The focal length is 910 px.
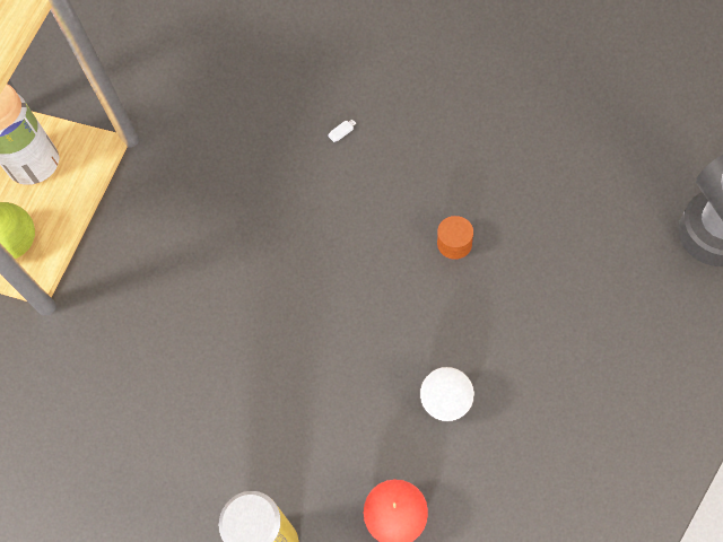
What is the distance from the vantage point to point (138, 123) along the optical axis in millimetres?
1122

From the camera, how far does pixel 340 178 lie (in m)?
1.069

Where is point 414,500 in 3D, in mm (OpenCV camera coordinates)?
(49, 216, 852)

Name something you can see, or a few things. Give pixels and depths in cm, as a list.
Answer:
- ball [446, 394]: 89.4 cm
- cylinder [454, 237]: 99.4 cm
- jar [18, 140]: 100.3 cm
- plug [341, 130]: 109.0 cm

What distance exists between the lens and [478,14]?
3.815 feet

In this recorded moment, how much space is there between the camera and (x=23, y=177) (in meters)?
1.060

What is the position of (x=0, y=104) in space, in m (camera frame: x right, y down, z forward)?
(-0.388, -0.179, 0.979)

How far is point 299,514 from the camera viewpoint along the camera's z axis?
905 mm

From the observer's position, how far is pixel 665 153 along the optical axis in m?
1.057

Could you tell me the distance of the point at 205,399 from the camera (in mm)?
963

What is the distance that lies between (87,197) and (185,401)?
0.283 meters

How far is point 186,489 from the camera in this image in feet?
3.028

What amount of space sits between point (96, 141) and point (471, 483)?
1.971 ft
